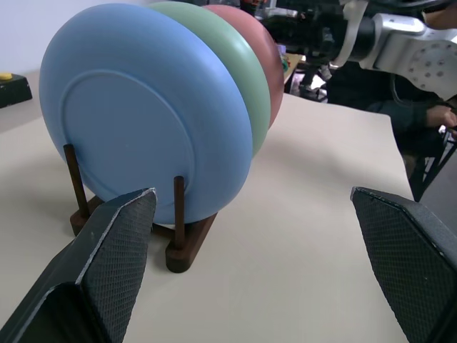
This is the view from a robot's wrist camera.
I'm about to grab the blue plate at (142, 107). How wide is it?
Answer:
About 6.8 inches
Give me the depth of the blue plate at (142, 107).
Answer:
About 7.6 inches
